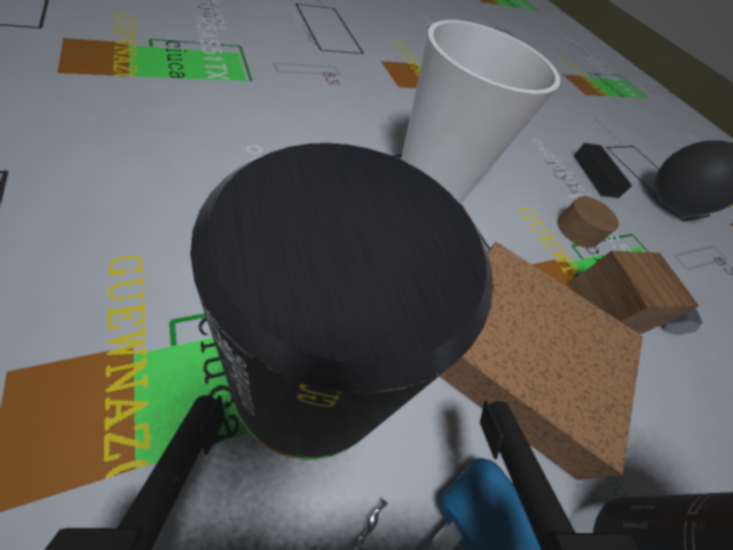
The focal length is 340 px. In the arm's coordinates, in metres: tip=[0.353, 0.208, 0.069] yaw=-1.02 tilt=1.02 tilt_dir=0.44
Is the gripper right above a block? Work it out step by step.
Block: pixel (601, 171)
Spot straight below the gripper: (341, 424)
Error right in the image ~ 0.234 m
Error up in the image ~ 0.234 m
Image right, in the arm's axes = (cos(yaw), sin(yaw)) = (cos(-1.02), sin(-1.02)) = (0.523, -0.852)
Image up, in the arm's axes = (-sin(yaw), cos(yaw)) = (0.852, 0.523)
Move = error right * image right + error up * image up = 0.234 * (0.523, -0.852) + 0.234 * (0.852, 0.523) = (0.322, -0.077) m
New position = tip + move = (0.353, 0.208) + (0.322, -0.077) = (0.675, 0.131) m
Distance to move = sqrt(0.322**2 + (-0.077)**2) = 0.331 m
Lined up (within 0.02 m)? 0.331 >= 0.02, so no
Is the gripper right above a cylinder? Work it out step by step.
Cylinder: pixel (586, 221)
Spot straight below the gripper: (341, 424)
Error right in the image ~ 0.178 m
Error up in the image ~ 0.151 m
Image right, in the arm's axes = (cos(yaw), sin(yaw)) = (cos(-1.02), sin(-1.02)) = (0.523, -0.852)
Image up, in the arm's axes = (-sin(yaw), cos(yaw)) = (0.852, 0.523)
Move = error right * image right + error up * image up = 0.178 * (0.523, -0.852) + 0.151 * (0.852, 0.523) = (0.222, -0.073) m
New position = tip + move = (0.353, 0.208) + (0.222, -0.073) = (0.575, 0.135) m
Distance to move = sqrt(0.222**2 + (-0.073)**2) = 0.234 m
Lined up (within 0.02 m)? 0.234 >= 0.02, so no
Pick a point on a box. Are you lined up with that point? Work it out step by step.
Box: pixel (553, 368)
Spot straight below the gripper: (341, 424)
Error right in the image ~ 0.100 m
Error up in the image ~ 0.028 m
Image right, in the arm's axes = (cos(yaw), sin(yaw)) = (cos(-1.02), sin(-1.02)) = (0.523, -0.852)
Image up, in the arm's axes = (-sin(yaw), cos(yaw)) = (0.852, 0.523)
Move = error right * image right + error up * image up = 0.100 * (0.523, -0.852) + 0.028 * (0.852, 0.523) = (0.076, -0.071) m
New position = tip + move = (0.353, 0.208) + (0.076, -0.071) = (0.429, 0.137) m
Distance to move = sqrt(0.076**2 + (-0.071)**2) = 0.104 m
Lined up (within 0.02 m)? 0.104 >= 0.02, so no
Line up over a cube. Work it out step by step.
Cube: pixel (635, 289)
Spot straight below the gripper: (341, 424)
Error right in the image ~ 0.165 m
Error up in the image ~ 0.077 m
Image right, in the arm's axes = (cos(yaw), sin(yaw)) = (cos(-1.02), sin(-1.02)) = (0.523, -0.852)
Image up, in the arm's axes = (-sin(yaw), cos(yaw)) = (0.852, 0.523)
Move = error right * image right + error up * image up = 0.165 * (0.523, -0.852) + 0.077 * (0.852, 0.523) = (0.152, -0.100) m
New position = tip + move = (0.353, 0.208) + (0.152, -0.100) = (0.505, 0.108) m
Distance to move = sqrt(0.152**2 + (-0.100)**2) = 0.182 m
Lined up to begin with (within 0.02 m)? 0.182 >= 0.02, so no
